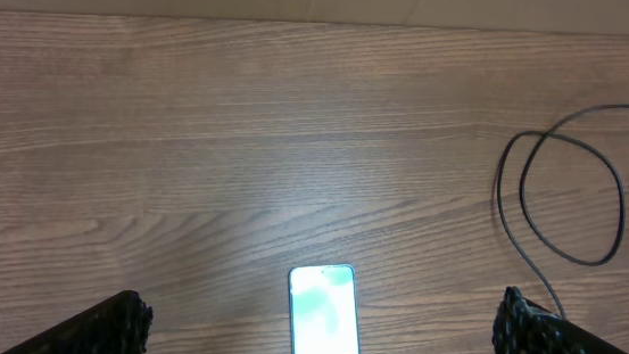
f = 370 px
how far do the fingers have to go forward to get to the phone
9.6 inches

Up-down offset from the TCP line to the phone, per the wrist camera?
Down by 9.8 inches

